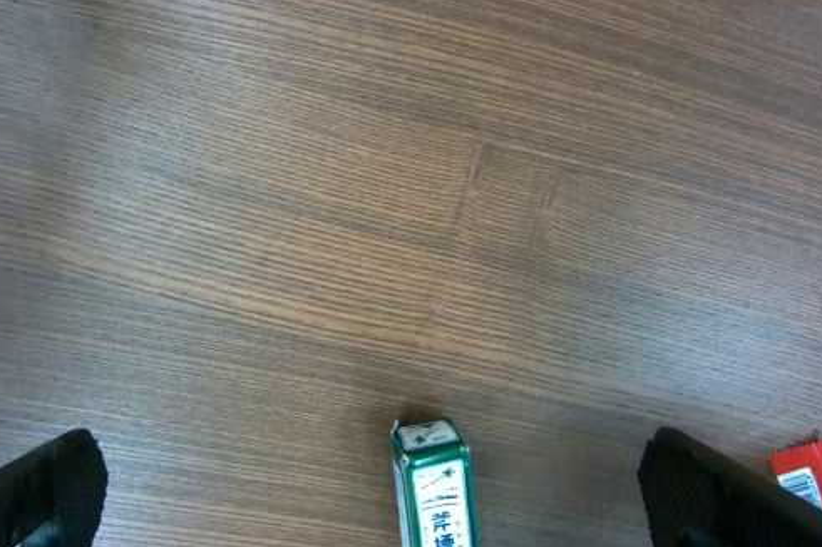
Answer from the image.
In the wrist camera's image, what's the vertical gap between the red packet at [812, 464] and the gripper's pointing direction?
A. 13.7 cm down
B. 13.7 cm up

A.

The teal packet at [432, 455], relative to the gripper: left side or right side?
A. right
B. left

A.

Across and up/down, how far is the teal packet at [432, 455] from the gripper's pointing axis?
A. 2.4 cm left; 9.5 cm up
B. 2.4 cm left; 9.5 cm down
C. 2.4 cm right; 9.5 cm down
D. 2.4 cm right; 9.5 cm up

C.

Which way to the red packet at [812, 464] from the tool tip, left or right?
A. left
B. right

B.

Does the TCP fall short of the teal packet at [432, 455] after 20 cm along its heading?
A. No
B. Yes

A.

